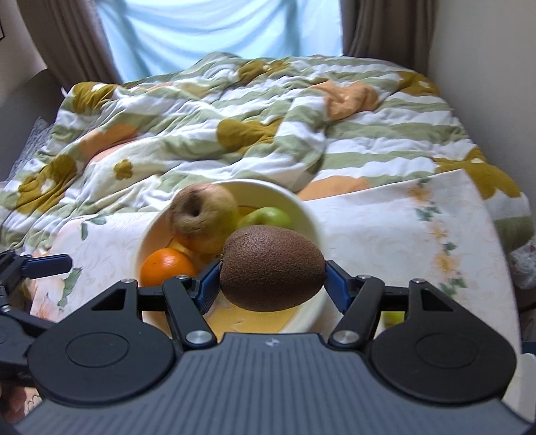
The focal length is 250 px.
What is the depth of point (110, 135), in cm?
70.9
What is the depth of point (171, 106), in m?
0.770
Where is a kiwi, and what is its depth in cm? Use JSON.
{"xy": [272, 268], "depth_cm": 11.2}
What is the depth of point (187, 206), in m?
0.228
